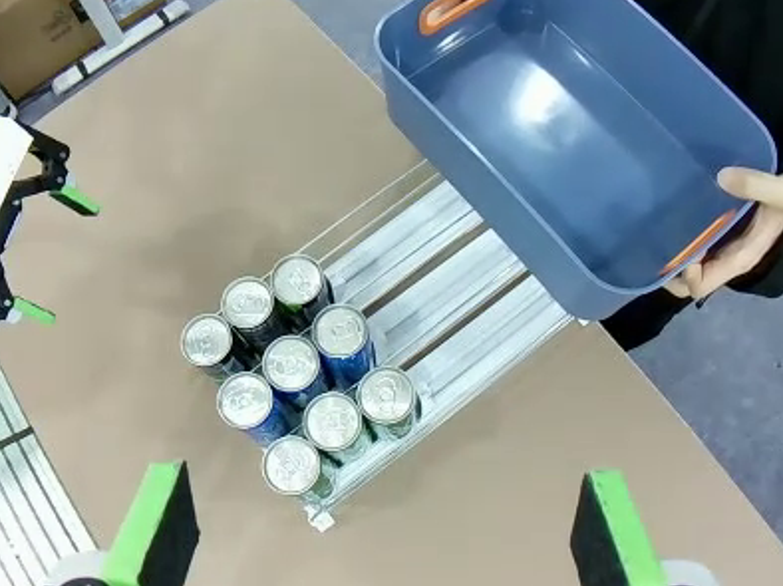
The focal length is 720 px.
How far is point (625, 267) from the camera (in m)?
0.541
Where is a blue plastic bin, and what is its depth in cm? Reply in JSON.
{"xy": [553, 100], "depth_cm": 59.9}
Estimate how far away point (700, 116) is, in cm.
52.7
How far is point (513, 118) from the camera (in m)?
0.597
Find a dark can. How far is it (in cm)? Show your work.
Position in the image: (340, 332)
Endpoints: (321, 354), (369, 336)
Apparent span = sqrt((369 - 321)^2 + (354 - 336)^2) = 51 px
Real span: about 4.6 cm
Distance = focal length * real span / apparent span = 720 * 4.6 / 51 = 64.9 cm
